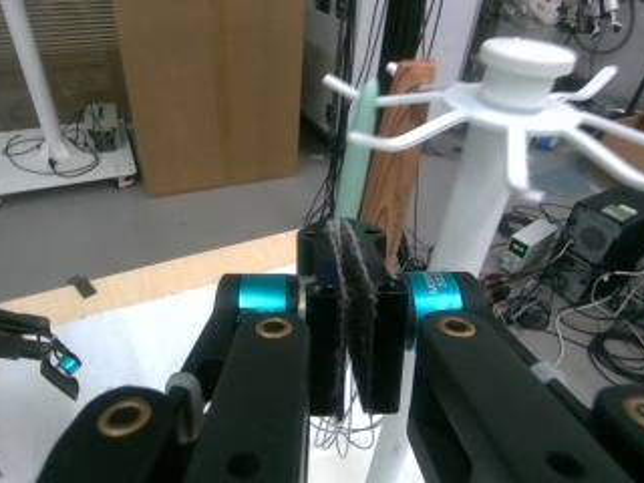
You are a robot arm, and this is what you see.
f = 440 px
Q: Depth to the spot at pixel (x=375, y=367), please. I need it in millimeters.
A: 83 millimeters.
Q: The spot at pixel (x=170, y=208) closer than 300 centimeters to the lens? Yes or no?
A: Yes.
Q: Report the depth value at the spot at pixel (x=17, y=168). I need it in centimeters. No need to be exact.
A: 189 centimeters.
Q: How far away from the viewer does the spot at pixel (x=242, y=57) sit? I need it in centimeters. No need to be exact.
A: 175 centimeters.
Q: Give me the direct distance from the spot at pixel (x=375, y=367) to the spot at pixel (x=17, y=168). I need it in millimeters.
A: 2319 millimeters.
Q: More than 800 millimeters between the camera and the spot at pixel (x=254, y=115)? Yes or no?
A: Yes.
